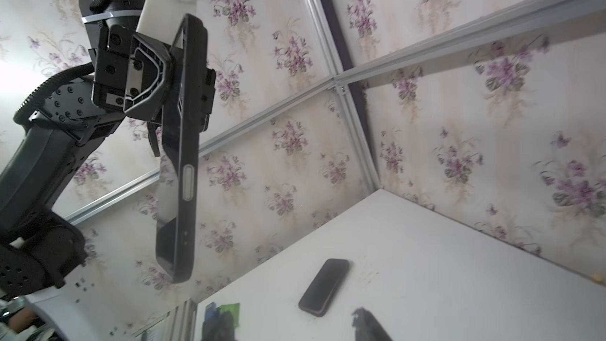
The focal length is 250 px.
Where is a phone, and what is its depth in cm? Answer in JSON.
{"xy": [315, 300], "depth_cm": 55.7}
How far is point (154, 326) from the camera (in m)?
0.76
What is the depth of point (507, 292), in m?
0.41
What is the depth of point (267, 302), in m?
0.64
